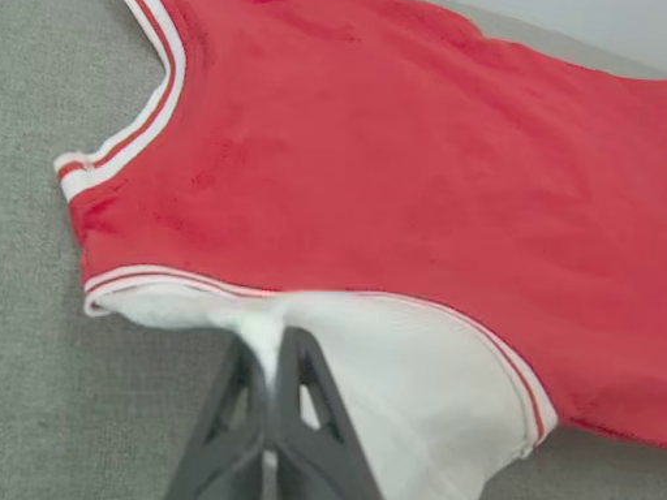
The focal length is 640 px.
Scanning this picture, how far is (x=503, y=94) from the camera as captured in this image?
38.6 centimetres

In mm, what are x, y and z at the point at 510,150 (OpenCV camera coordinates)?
(92, -52, 353)

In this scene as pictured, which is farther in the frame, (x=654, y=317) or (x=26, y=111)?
(x=654, y=317)

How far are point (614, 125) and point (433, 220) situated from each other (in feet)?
0.667

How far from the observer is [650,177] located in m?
0.406

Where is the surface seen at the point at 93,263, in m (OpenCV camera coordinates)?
(-0.079, 0.004, 0.203)

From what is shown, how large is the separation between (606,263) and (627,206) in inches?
2.32

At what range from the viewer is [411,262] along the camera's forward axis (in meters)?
0.269

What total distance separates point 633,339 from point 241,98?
20.8cm

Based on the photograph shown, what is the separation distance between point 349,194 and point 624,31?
64.5 centimetres

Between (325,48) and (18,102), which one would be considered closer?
(18,102)

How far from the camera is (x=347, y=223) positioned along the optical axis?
0.268 m

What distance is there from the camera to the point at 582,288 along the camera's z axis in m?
0.310

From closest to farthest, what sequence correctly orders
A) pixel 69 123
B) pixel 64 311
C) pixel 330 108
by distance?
pixel 64 311
pixel 69 123
pixel 330 108

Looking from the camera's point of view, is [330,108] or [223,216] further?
[330,108]

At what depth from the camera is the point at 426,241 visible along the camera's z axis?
0.282 metres

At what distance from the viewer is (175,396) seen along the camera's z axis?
0.672ft

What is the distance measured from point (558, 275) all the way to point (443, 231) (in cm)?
6.1

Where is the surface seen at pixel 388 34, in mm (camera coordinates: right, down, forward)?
(31, -126, 388)

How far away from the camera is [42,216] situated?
0.224 meters

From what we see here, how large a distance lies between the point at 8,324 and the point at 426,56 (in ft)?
0.926

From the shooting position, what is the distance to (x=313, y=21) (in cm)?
36.7

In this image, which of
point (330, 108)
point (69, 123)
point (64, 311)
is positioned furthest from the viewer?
point (330, 108)
